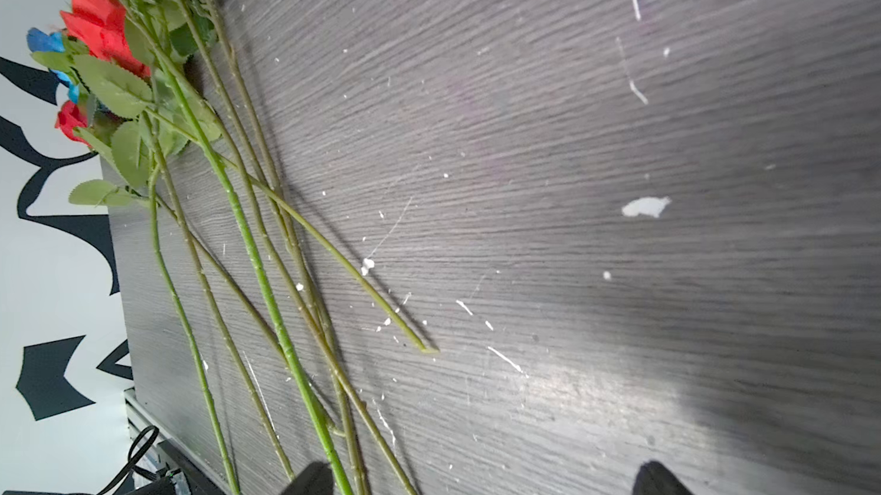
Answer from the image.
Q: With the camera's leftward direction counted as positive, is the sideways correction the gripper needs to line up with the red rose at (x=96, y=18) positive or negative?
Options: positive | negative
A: positive
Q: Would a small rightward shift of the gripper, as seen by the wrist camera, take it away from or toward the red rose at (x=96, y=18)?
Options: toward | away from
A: away from
